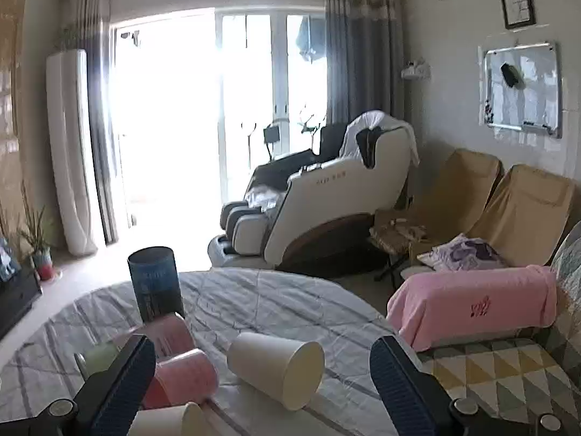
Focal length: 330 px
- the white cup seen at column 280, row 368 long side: 10 centimeters
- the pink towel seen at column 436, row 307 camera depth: 81 centimeters
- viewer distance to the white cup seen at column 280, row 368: 30 centimeters
